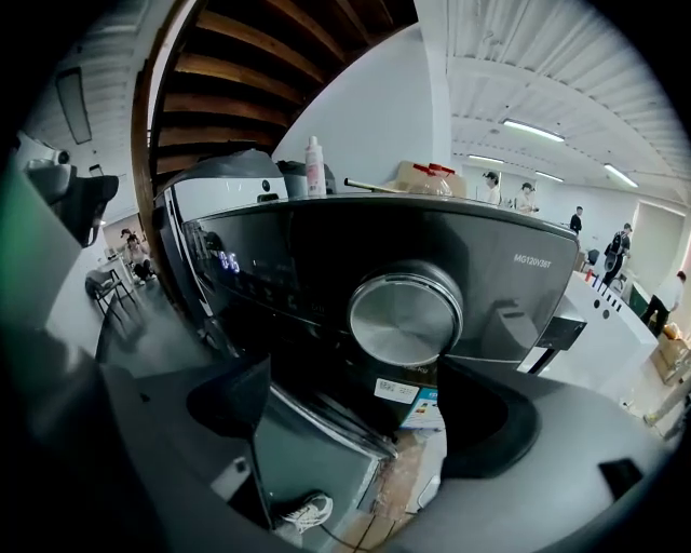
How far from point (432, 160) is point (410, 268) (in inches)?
61.60

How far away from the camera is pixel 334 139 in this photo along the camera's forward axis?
4.123 feet

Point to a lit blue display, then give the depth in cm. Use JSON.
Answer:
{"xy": [229, 261], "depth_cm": 15.6}

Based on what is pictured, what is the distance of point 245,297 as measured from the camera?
16.4 cm

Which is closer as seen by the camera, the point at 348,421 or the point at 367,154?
the point at 348,421

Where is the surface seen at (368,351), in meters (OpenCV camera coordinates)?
(0.013, 0.046, 0.097)

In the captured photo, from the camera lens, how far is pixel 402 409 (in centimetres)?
14.1

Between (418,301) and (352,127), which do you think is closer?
(418,301)

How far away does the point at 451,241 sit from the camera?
7.1 cm

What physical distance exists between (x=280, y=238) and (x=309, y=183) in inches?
21.52

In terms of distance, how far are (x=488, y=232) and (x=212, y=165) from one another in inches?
31.10

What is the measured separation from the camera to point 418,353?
8.3cm

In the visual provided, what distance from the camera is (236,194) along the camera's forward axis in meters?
0.513

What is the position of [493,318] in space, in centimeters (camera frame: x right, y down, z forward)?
(8.5, 2.3, 7.5)

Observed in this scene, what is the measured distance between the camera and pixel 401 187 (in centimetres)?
110.8

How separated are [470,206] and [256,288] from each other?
0.581 feet

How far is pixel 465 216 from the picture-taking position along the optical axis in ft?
0.212

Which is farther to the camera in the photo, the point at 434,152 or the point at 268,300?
the point at 434,152
